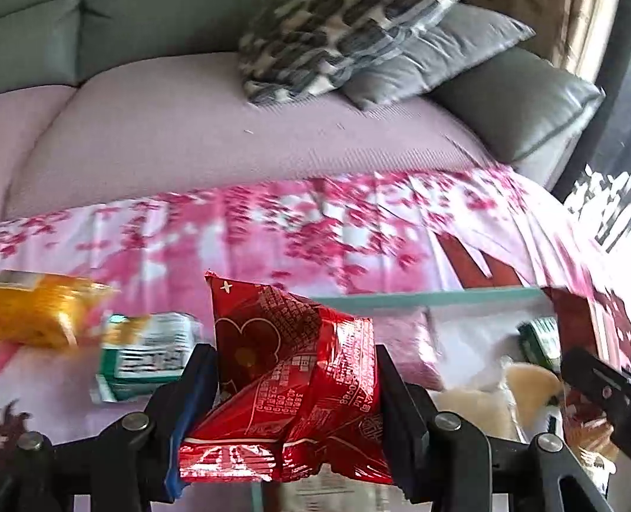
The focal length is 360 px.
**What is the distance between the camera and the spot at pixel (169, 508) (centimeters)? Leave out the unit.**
15.1

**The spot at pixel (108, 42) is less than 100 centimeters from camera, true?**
yes

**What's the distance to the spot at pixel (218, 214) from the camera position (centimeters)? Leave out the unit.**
32.7

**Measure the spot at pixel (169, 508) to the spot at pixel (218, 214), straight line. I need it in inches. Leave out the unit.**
9.8

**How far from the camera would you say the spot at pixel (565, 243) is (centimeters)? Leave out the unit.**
38.3

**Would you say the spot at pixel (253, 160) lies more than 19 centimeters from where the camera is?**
yes

